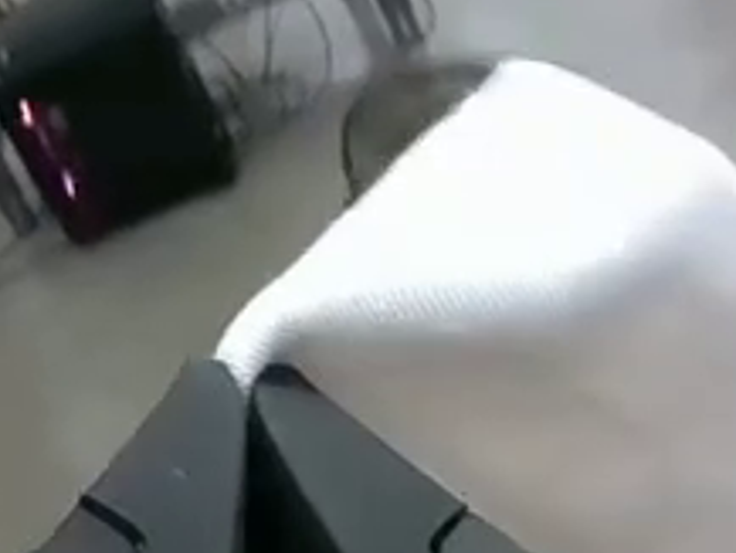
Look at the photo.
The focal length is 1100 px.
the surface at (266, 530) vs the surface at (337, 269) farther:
the surface at (337, 269)
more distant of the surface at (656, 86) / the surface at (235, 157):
the surface at (235, 157)
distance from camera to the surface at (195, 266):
2.40 m
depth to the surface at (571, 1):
2.61 m
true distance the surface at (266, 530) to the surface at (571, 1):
2.64 m
